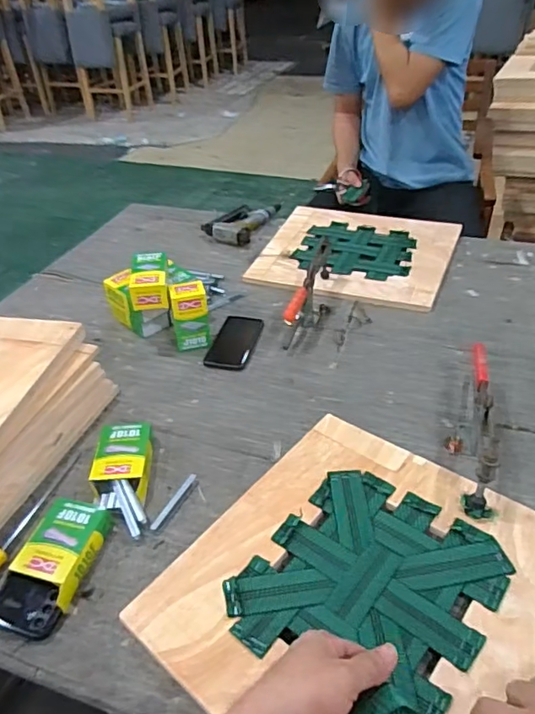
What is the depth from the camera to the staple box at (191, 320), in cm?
103.8
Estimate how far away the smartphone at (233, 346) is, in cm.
105.9
